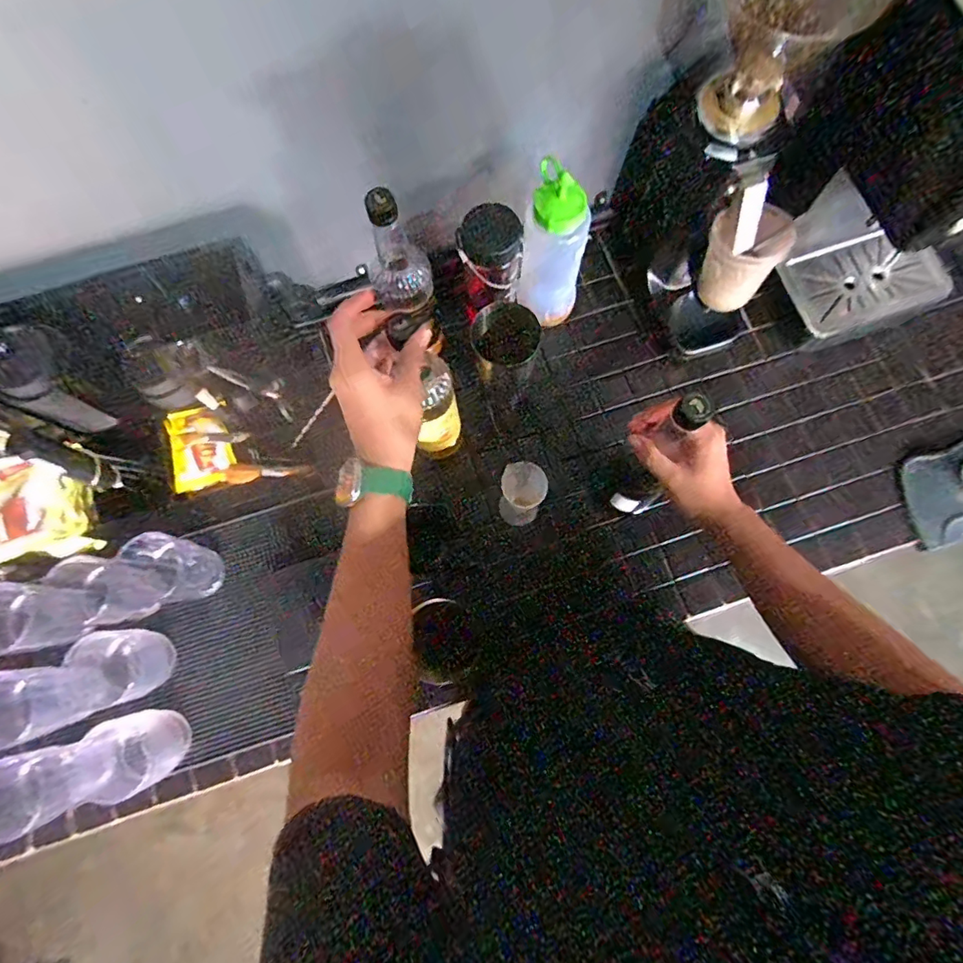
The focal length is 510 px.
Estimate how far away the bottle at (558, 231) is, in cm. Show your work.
Opposite edges: (569, 172), (537, 320)
Actual size ~ 19.2 cm
Size in the image = sqrt((569 - 537)**2 + (320 - 172)**2) = 151 px
Distance from the camera = focal length * actual size / size in the image = 510 * 19.2 / 151 = 64.8 cm
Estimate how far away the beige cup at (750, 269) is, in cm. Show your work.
Opposite edges: (780, 209), (701, 303)
Actual size ~ 14.4 cm
Size in the image = sqrt((780 - 701)**2 + (303 - 209)**2) = 123 px
Distance from the camera = focal length * actual size / size in the image = 510 * 14.4 / 123 = 59.7 cm
